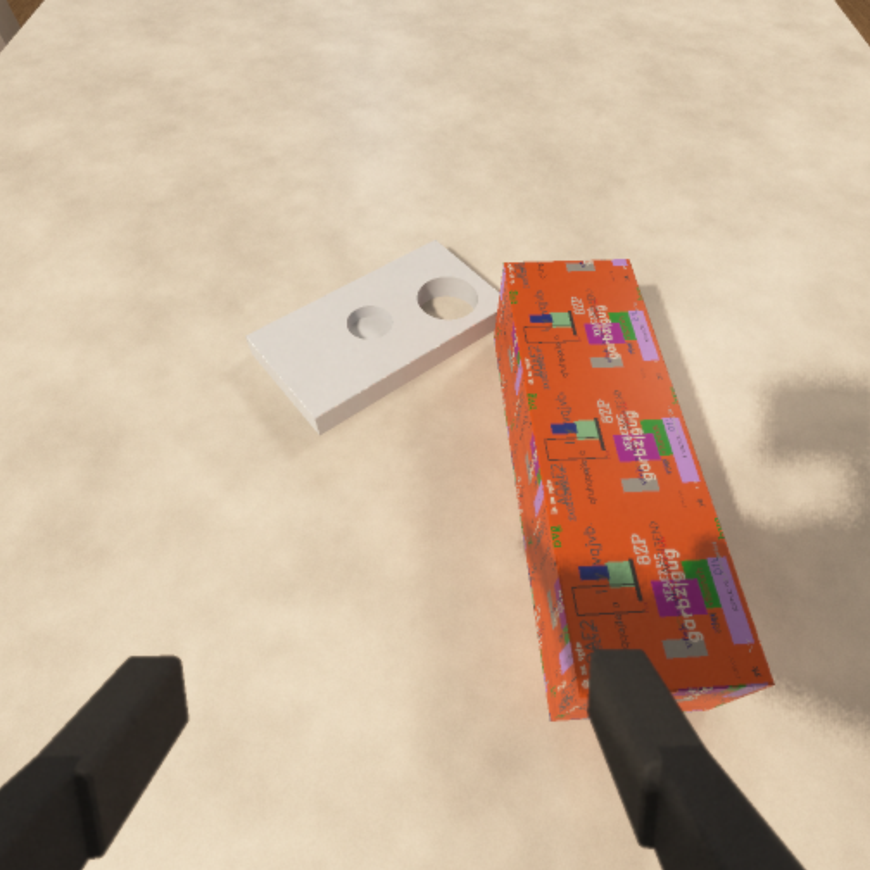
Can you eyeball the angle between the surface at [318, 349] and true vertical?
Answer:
about 90°
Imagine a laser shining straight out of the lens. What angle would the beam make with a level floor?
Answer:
about 56°
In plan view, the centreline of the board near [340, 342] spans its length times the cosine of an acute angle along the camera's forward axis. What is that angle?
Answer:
about 51°
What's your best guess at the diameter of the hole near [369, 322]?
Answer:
about 1 in
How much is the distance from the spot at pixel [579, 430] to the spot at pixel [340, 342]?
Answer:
about 6 in
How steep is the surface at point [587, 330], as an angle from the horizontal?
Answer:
about 0°
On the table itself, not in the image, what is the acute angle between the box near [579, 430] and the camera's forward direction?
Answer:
about 4°
